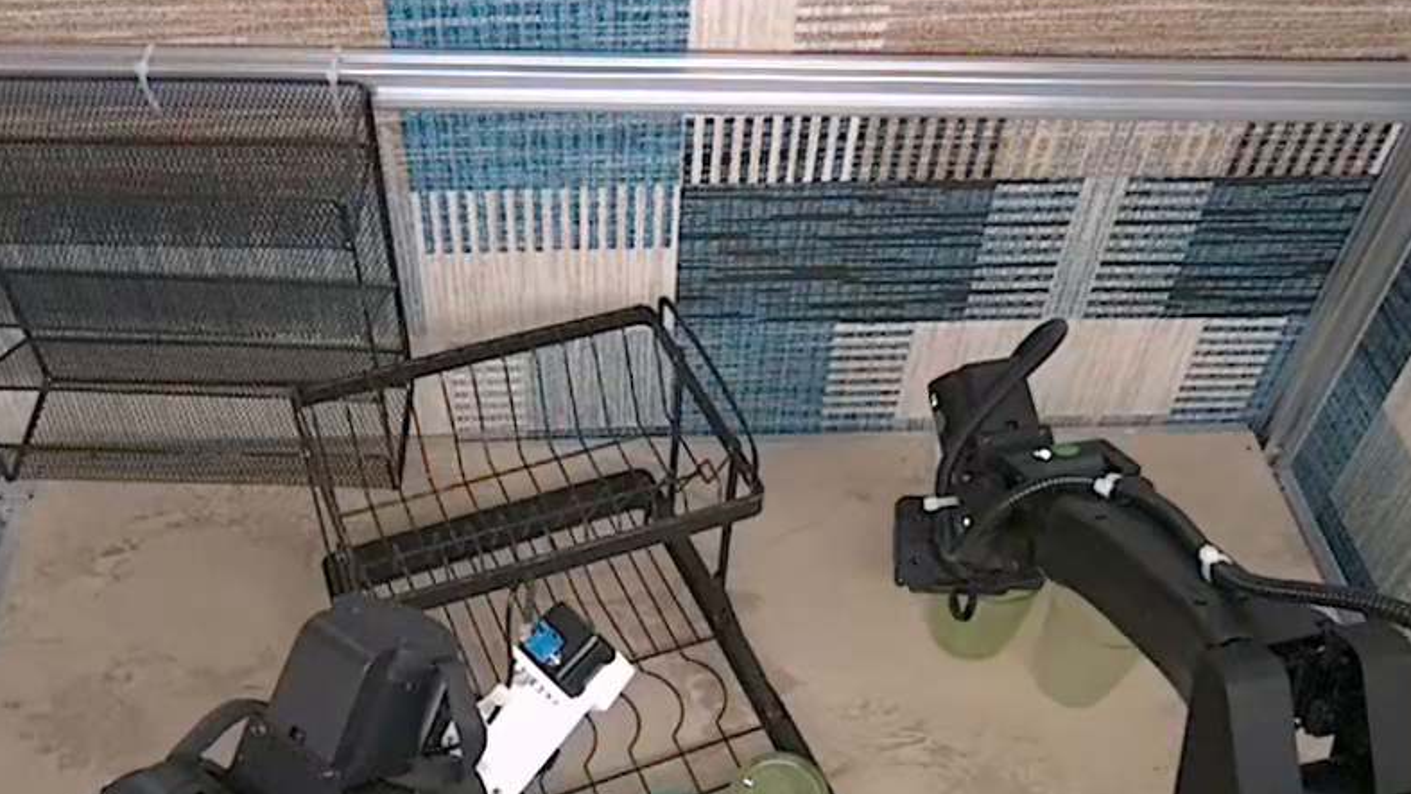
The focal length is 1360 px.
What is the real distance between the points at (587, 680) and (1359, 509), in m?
0.865
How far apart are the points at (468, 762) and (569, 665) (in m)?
0.071
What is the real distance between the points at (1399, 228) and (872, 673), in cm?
55.2
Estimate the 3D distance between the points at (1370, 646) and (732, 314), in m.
0.668
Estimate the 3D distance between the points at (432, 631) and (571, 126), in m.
0.588
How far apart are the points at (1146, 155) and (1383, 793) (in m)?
0.637
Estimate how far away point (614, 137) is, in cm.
104.1
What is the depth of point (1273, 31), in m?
0.983
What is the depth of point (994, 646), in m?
1.087
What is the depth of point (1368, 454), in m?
1.154
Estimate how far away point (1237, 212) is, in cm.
110.1
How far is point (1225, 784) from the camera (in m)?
0.601
